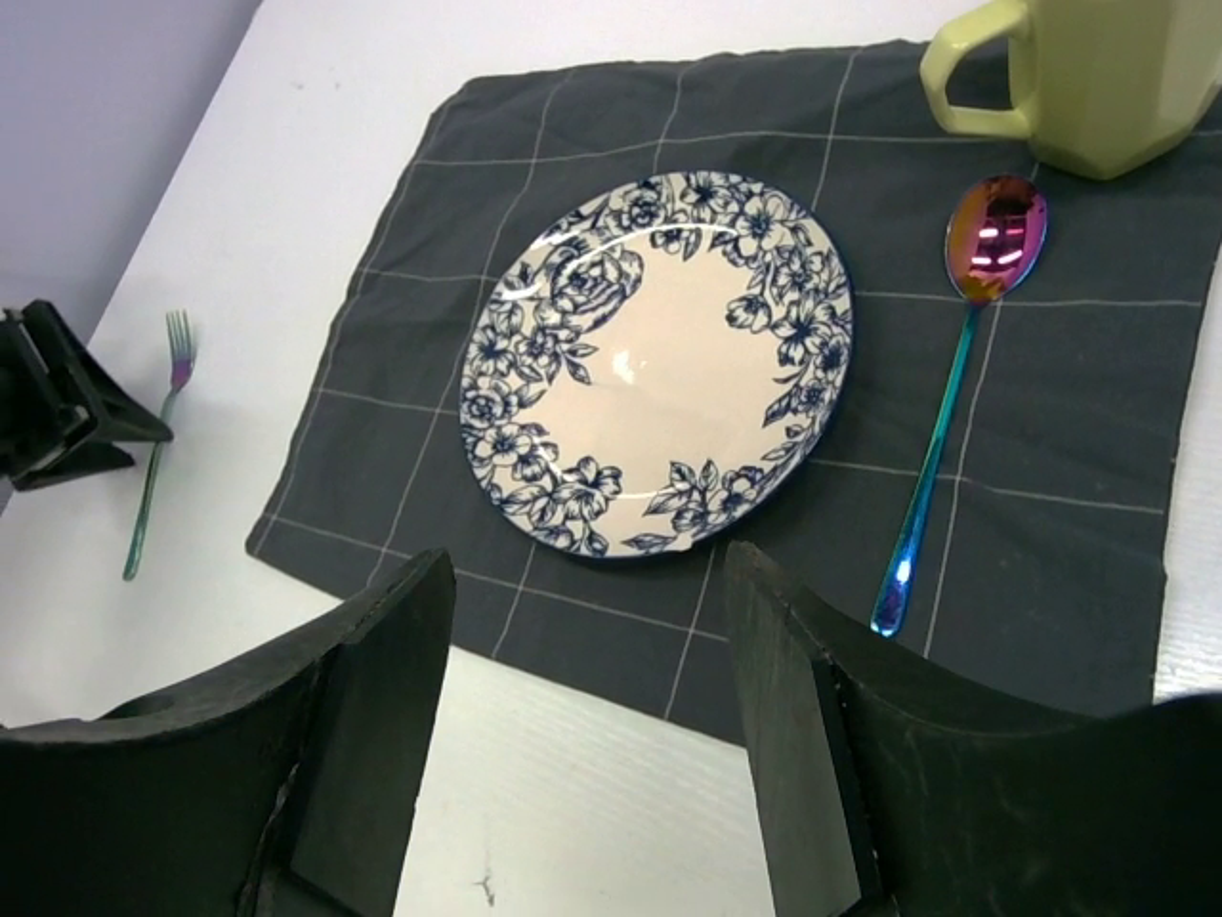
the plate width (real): 211 mm.
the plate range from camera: 390 mm.
